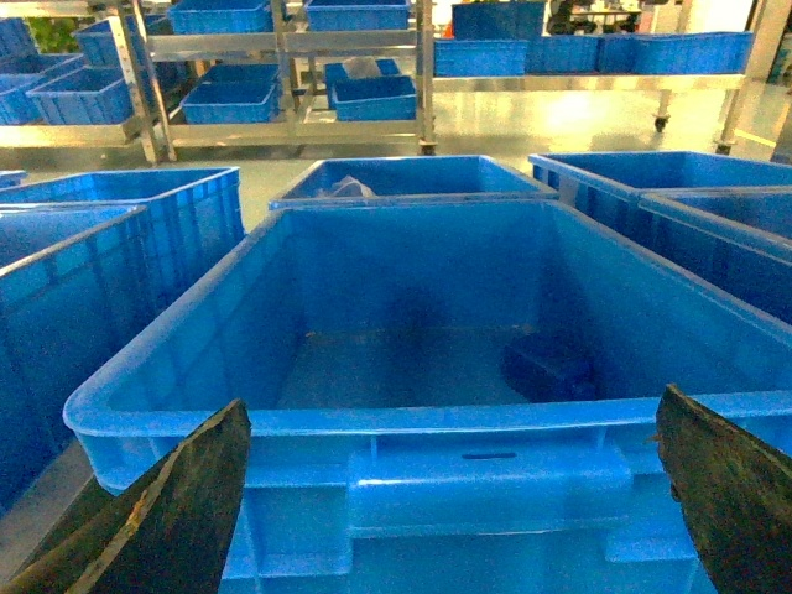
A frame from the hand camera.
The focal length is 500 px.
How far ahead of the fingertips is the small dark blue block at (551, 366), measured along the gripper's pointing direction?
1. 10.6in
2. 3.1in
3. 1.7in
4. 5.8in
1.
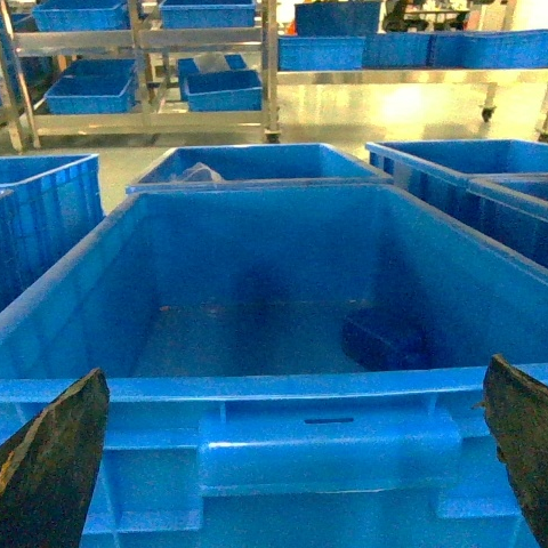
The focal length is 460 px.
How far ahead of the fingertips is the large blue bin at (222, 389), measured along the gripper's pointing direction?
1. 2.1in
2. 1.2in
1.
